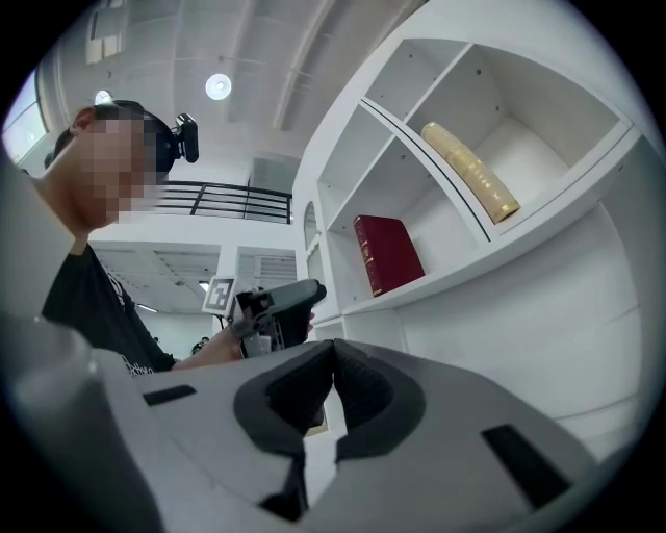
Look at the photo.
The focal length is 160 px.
Question: Looking from the camera, how much further away is pixel (333,223) than the red book @ (387,254)? (in meters) Tell me briefly. Write 'None' for anything that's not in the picture.
Answer: Roughly 0.18m.

Question: Pixel (451,308): more than 0.8m from the lens or not?
Answer: No

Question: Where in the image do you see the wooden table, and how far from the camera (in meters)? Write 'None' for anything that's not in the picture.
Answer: None

Question: Compute the depth of pixel (222,202) in camera coordinates. (in meters) Tell me briefly.
Answer: Maybe 2.17m.

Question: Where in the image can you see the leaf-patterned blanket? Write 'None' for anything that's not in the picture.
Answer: None

